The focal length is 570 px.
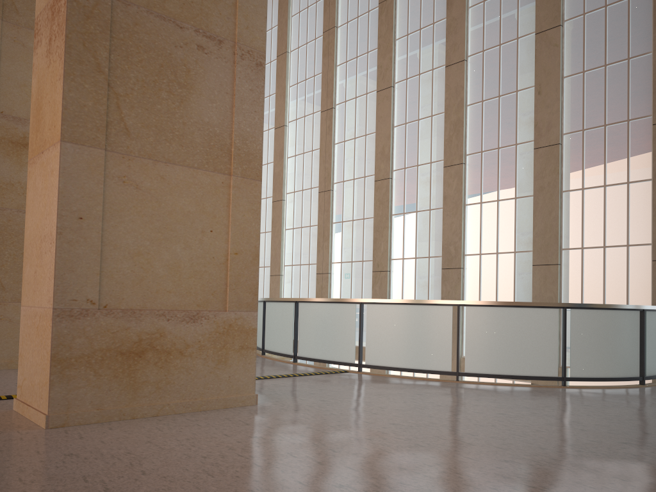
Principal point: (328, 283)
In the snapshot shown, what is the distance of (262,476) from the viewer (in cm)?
518

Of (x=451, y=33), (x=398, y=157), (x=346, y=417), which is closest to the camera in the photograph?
(x=346, y=417)

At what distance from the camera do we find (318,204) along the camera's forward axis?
24602mm

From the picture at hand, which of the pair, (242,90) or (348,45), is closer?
(242,90)

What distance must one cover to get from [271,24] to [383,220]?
1308 centimetres

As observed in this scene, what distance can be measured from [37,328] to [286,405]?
3695 millimetres

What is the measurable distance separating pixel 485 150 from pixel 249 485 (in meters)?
15.9

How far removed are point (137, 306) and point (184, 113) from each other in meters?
2.85

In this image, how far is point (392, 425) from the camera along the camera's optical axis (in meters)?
7.60

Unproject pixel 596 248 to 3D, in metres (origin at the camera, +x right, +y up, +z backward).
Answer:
(7.38, 0.96, -15.60)

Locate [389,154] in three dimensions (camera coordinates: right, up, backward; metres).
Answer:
(2.31, 4.85, -21.40)

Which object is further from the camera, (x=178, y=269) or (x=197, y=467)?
(x=178, y=269)

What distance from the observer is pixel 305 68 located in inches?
1013

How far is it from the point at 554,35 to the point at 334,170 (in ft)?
32.7

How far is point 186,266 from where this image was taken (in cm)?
814

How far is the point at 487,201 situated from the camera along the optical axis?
18253 millimetres

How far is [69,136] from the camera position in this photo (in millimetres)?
7070

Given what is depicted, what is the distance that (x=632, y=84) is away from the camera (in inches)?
595

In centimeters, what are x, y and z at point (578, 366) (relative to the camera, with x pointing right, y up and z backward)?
(527, -175, -1194)

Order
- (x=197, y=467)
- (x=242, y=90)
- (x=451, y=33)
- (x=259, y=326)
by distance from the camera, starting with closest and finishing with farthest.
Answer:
(x=197, y=467) < (x=242, y=90) < (x=259, y=326) < (x=451, y=33)

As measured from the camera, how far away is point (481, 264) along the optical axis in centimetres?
1833

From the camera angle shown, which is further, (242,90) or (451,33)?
(451,33)

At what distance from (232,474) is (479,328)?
819 cm
